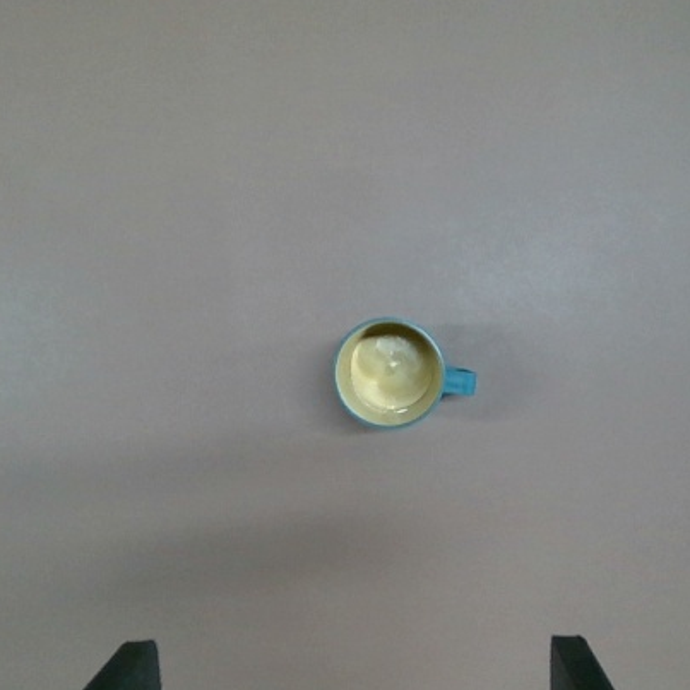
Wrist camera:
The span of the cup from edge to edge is 0.09m.
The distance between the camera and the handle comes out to 0.55m.
